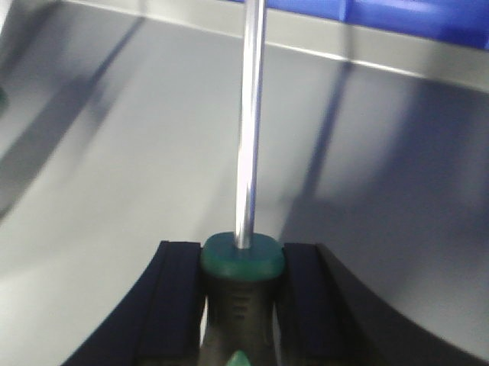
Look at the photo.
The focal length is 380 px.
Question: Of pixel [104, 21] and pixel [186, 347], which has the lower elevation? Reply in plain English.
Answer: Of pixel [104, 21] and pixel [186, 347], pixel [104, 21] is lower.

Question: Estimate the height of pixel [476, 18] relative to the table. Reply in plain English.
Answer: Relative to the table, the height of pixel [476, 18] is 0.029m.

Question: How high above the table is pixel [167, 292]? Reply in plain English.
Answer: Measured up from the table, pixel [167, 292] is at 0.090m.

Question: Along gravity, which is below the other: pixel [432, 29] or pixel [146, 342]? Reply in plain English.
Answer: Of pixel [432, 29] and pixel [146, 342], pixel [432, 29] is lower.

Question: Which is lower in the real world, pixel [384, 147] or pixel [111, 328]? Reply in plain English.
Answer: The one that's lower is pixel [384, 147].

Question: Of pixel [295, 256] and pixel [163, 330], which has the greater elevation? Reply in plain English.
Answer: The one that's higher is pixel [163, 330].

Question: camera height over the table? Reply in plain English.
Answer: The lens's height over the table is 0.181m.

